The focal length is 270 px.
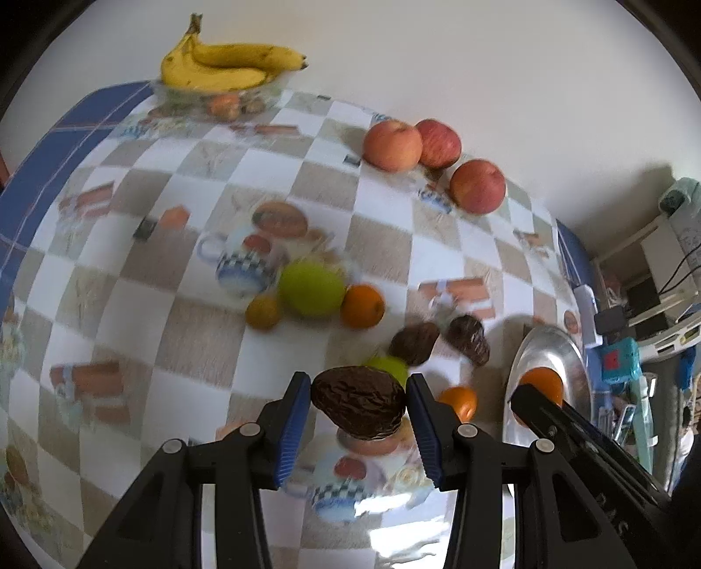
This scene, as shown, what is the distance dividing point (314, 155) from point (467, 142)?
286 mm

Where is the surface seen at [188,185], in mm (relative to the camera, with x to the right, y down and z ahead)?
(-165, -122, 210)

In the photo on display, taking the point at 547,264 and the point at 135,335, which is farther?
the point at 547,264

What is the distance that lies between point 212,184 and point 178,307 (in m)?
0.13

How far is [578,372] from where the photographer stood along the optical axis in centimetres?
28.2

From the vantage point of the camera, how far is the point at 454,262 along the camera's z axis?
27.4 cm

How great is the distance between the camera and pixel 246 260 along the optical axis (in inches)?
8.23

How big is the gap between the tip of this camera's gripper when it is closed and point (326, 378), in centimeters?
1.6

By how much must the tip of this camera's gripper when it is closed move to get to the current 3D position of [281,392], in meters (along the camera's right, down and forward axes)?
(-0.054, 0.027, 0.055)

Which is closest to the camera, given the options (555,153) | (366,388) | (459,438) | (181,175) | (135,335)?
(459,438)

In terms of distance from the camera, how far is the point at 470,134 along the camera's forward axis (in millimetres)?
357

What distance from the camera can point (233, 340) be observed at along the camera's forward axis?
18.6cm

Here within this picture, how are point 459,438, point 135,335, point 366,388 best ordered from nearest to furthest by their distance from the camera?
point 459,438, point 366,388, point 135,335

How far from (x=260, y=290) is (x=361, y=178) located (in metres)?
0.17

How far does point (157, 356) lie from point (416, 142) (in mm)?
334

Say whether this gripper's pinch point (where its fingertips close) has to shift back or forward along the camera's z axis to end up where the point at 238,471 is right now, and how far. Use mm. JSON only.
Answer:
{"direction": "back", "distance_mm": 73}

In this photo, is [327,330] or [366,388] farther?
[327,330]

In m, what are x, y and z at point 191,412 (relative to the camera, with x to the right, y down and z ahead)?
(-0.117, 0.075, 0.157)

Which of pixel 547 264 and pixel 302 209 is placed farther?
pixel 547 264

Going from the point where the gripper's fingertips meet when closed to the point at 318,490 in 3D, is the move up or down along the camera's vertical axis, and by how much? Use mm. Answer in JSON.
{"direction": "down", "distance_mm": 101}

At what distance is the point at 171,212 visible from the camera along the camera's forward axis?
0.20 meters

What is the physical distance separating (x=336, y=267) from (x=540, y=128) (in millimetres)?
436

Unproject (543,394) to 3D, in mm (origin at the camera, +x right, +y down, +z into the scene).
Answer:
(103, 48, 115)

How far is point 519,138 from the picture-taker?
335 mm

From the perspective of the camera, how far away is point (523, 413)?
116mm

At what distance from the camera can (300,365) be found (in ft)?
0.65

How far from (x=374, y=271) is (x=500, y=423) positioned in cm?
20.8
